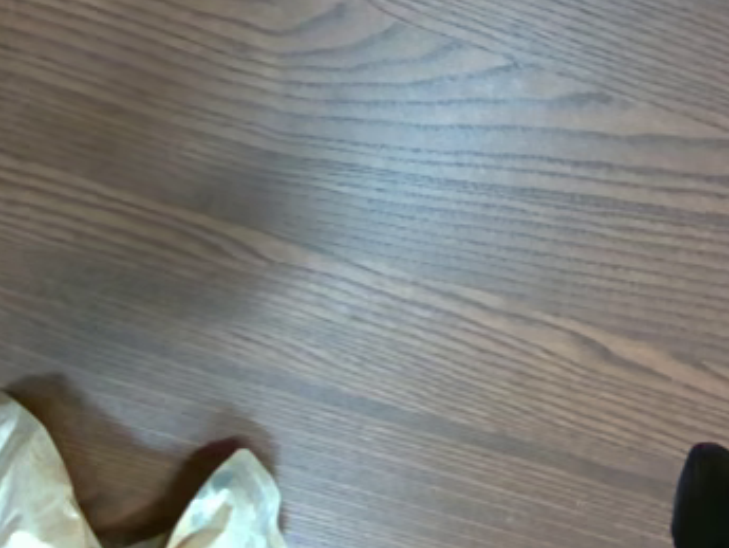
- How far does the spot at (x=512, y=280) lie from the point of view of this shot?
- 37.6cm
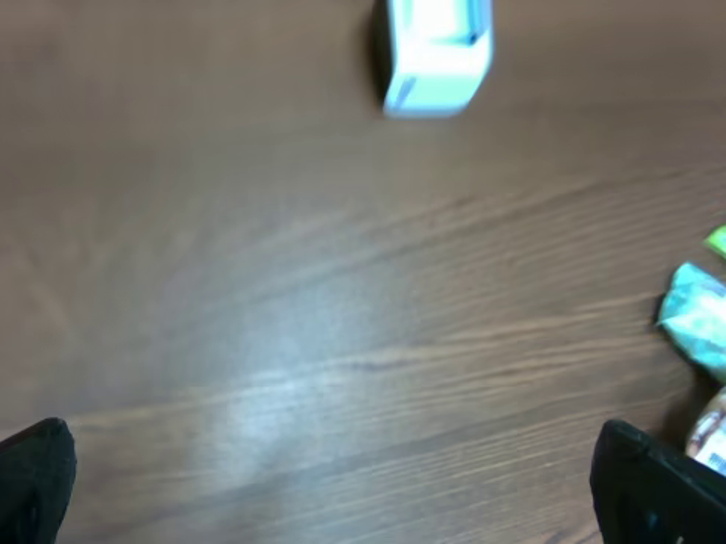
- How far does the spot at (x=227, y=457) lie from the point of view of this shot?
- 33.5cm
